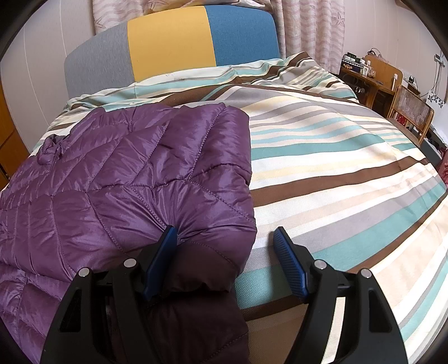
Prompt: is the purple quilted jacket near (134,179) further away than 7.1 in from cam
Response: no

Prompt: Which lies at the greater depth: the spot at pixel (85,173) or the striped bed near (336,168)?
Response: striped bed near (336,168)

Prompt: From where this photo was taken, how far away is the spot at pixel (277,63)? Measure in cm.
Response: 65.1

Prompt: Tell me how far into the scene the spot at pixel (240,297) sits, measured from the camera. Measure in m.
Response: 0.090

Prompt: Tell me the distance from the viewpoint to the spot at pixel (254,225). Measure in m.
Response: 0.101

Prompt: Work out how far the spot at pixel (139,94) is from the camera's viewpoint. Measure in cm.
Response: 55.4

